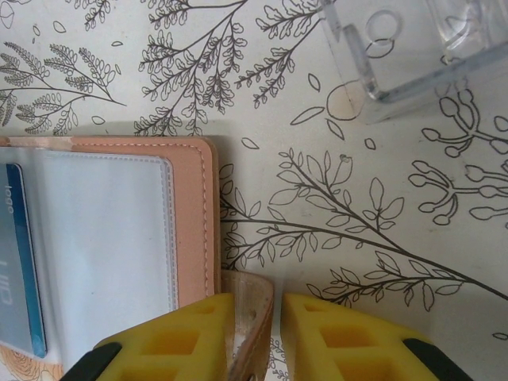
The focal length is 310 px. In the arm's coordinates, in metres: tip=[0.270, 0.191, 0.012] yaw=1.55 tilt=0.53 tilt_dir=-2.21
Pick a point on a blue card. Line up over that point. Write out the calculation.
Blue card: at (21, 329)
Going straight down, the gripper lands at: (260, 308)
Offset right in the picture ≈ -0.111 m
Offset up in the picture ≈ -0.030 m
Picture right, in the arm's axes = (cos(yaw), sin(yaw)) = (cos(1.55), sin(1.55)) = (0.021, 1.000)
Picture up, in the arm's axes = (-sin(yaw), cos(yaw)) = (-1.000, 0.021)
Move = offset right × picture right + offset up × picture up = -0.111 × (0.021, 1.000) + (-0.030) × (-1.000, 0.021) = (0.028, -0.112) m
Target = tip + move = (0.270, 0.191) + (0.028, -0.112) = (0.298, 0.079) m
Distance to move = √(0.028² + (-0.112)²) = 0.115 m
Lined up to begin with (within 0.02 m)? 0.115 ≥ 0.02, so no
